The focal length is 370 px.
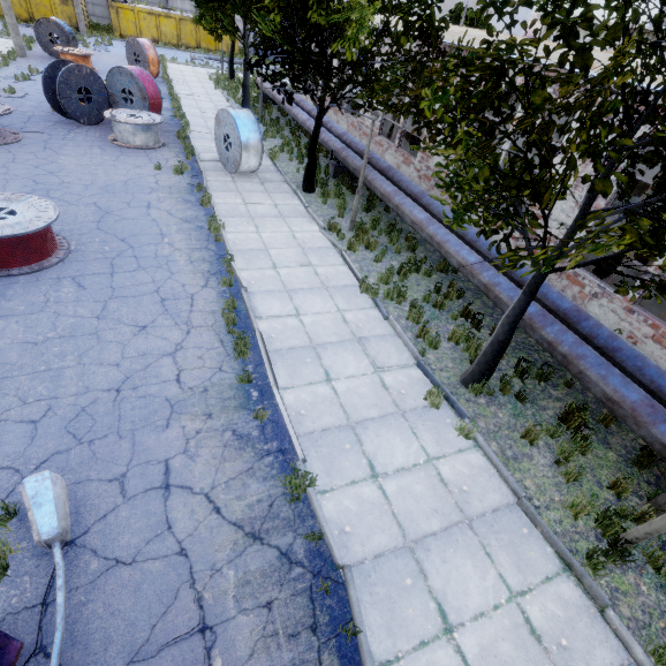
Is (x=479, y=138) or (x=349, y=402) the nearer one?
(x=479, y=138)

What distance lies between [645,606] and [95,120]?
2181 cm

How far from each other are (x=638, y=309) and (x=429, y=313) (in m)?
4.89

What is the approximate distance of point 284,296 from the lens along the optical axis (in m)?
8.66

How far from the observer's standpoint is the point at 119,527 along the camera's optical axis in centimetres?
445

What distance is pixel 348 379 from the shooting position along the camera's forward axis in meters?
6.97

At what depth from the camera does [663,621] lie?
4571 millimetres

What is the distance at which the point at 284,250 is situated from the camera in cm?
1034

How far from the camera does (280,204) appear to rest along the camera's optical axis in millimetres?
12767

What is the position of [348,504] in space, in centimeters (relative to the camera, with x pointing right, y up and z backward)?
(22, -242, -512)

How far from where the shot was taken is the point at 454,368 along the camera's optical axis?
771cm

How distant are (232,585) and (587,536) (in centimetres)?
504

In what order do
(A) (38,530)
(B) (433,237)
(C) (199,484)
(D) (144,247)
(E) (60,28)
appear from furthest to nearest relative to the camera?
(E) (60,28) → (B) (433,237) → (D) (144,247) → (C) (199,484) → (A) (38,530)

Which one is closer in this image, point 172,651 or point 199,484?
point 172,651

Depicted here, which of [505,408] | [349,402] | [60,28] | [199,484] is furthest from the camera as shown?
[60,28]

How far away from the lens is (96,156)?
13352 mm

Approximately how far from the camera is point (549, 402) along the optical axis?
737 cm

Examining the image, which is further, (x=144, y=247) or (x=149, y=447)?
(x=144, y=247)

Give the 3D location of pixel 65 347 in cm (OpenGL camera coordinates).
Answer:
(-467, -26, -648)

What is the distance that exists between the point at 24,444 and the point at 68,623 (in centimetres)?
250

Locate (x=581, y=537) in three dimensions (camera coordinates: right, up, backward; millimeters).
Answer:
(3648, -3007, -5275)

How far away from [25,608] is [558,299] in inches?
391

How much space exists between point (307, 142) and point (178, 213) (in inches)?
402
